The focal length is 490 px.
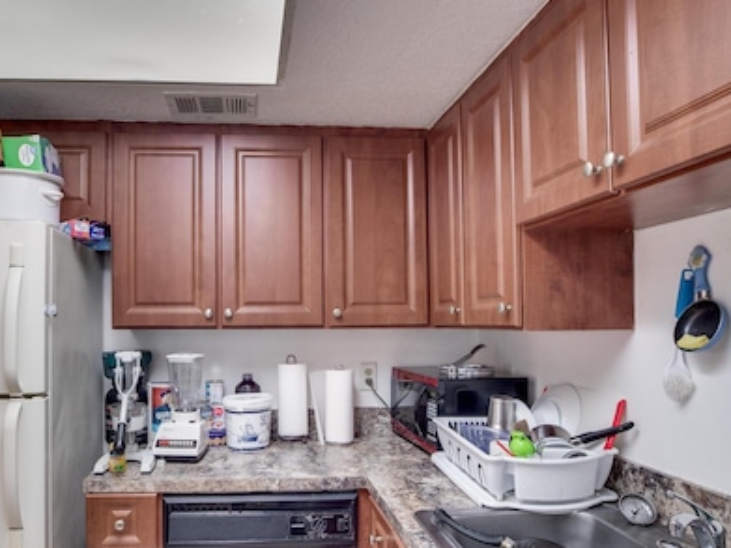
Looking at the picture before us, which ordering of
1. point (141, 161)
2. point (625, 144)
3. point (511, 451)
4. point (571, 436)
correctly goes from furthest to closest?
point (141, 161) → point (571, 436) → point (511, 451) → point (625, 144)

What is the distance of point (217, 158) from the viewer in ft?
6.32

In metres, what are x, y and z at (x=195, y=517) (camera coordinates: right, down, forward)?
(-0.54, 0.77, 1.42)

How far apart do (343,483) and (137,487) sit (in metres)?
0.65

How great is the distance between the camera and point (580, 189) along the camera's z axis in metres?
1.22

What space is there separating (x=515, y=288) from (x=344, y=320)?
73cm

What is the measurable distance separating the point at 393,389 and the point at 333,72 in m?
1.31

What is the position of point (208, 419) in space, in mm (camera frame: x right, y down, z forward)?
(-638, 589, 1868)

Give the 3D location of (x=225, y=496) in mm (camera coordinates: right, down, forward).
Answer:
(-449, 710, 1460)

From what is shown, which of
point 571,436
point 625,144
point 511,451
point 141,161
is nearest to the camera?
point 625,144

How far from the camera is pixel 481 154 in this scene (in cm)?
172

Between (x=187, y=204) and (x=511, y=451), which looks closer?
(x=511, y=451)

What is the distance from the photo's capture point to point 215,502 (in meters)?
1.45

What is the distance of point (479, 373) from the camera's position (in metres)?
1.93

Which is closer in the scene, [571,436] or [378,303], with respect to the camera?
[571,436]

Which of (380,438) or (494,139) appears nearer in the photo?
(494,139)

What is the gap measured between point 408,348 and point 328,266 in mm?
606

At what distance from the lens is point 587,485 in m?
1.37

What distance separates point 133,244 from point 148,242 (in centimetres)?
6

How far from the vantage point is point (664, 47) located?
1.02 m

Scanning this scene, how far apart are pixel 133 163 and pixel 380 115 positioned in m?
0.97

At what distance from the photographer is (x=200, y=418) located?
5.65 ft

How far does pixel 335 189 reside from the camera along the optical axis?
204cm
